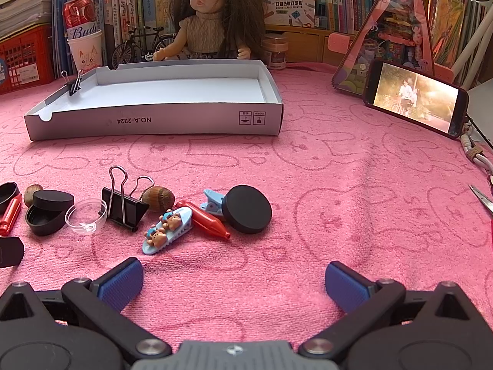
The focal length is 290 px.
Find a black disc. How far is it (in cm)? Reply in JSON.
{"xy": [246, 209], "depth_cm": 18.3}
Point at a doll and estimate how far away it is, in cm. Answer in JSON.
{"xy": [219, 19], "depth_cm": 45.4}
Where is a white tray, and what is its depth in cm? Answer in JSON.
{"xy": [195, 84], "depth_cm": 42.8}
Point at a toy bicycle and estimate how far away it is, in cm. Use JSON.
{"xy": [129, 52], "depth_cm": 54.9}
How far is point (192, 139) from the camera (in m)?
0.28
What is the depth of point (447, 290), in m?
0.07
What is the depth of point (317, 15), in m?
0.52
